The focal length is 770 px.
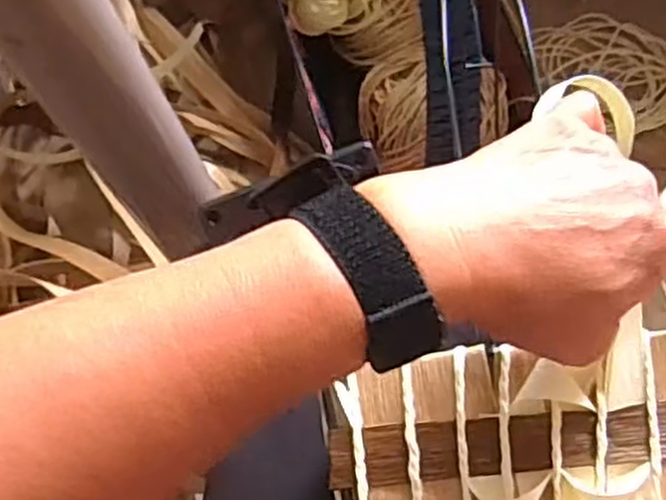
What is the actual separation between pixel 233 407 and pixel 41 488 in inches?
2.03

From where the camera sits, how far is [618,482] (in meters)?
0.334

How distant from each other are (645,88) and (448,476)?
3.061 ft

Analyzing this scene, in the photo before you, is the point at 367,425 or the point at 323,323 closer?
the point at 323,323

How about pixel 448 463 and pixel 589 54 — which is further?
pixel 589 54

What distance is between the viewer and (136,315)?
22.6 cm

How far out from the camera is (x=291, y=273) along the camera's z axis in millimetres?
234

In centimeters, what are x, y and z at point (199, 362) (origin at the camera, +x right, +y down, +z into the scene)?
(-3.6, 3.2, 22.5)

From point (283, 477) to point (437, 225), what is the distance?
27.4 centimetres

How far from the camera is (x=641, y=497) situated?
33.0cm

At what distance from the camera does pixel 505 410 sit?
0.344 m

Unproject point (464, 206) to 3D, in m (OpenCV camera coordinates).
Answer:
(0.045, -0.015, 0.257)

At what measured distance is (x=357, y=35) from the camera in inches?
43.16

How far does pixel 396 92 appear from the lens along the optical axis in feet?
3.218

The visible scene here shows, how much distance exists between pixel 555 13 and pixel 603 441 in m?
1.017

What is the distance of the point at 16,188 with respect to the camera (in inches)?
44.24

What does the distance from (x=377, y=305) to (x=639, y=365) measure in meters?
0.173

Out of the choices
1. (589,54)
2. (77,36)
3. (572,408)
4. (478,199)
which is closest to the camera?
(478,199)

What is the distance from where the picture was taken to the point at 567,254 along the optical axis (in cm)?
25.3

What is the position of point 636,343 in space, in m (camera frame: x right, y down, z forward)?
(0.143, 0.044, 0.343)

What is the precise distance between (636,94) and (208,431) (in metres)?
1.044

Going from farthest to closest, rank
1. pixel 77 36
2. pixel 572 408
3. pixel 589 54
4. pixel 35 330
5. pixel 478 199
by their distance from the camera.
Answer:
pixel 589 54 → pixel 77 36 → pixel 572 408 → pixel 478 199 → pixel 35 330
